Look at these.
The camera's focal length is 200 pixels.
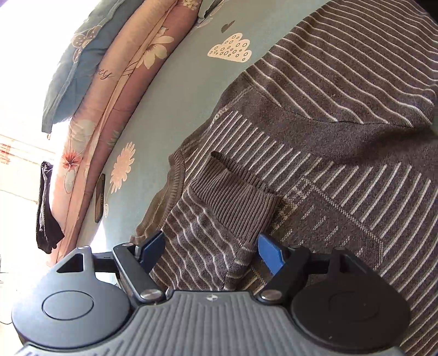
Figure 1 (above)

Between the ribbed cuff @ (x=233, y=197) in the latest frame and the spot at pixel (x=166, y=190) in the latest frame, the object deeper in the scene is the spot at pixel (x=166, y=190) in the latest frame.
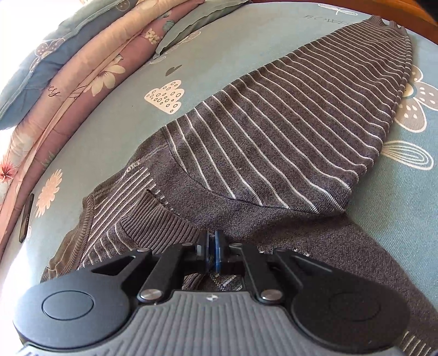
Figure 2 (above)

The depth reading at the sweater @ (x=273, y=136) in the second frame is 18.7 cm.
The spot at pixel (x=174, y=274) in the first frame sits 23.8 cm from the camera.
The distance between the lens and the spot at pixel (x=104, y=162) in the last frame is 31.2 cm.
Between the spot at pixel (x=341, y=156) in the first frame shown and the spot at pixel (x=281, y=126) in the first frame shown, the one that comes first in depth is the spot at pixel (x=341, y=156) in the first frame shown.
